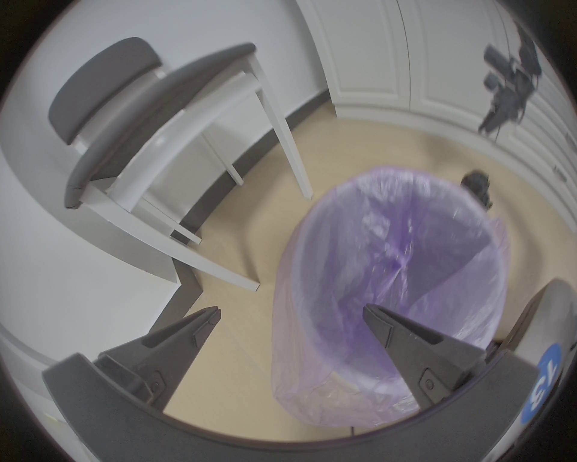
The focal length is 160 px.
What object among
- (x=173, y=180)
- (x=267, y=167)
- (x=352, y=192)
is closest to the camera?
(x=352, y=192)

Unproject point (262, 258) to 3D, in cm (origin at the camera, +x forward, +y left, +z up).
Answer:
(46.0, 7.7, -7.9)

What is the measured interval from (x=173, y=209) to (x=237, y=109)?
0.51 metres

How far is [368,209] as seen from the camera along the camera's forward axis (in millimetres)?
182

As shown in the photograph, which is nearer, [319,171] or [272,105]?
[272,105]

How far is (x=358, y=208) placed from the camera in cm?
17.9

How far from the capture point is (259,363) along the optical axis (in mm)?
308

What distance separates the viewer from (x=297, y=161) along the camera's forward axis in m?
0.39

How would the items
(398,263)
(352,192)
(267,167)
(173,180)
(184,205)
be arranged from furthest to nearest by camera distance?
(267,167) > (184,205) > (173,180) > (398,263) > (352,192)

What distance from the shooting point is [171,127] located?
15.3 cm

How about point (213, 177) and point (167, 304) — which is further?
point (213, 177)

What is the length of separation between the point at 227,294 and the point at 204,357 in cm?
21.7

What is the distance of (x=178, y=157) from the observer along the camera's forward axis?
1.621 ft

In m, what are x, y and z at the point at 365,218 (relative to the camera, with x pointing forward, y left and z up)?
(0.184, -0.098, 0.017)

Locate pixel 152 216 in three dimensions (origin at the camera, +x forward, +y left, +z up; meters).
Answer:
(0.487, 0.532, 0.061)

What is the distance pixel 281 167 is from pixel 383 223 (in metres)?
0.56

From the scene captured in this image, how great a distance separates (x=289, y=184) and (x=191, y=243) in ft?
1.65

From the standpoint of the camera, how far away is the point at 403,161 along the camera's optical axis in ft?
1.46

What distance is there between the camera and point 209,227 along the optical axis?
63.4 centimetres

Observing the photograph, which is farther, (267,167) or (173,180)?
(267,167)

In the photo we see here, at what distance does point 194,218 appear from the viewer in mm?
630

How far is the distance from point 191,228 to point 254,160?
449 mm
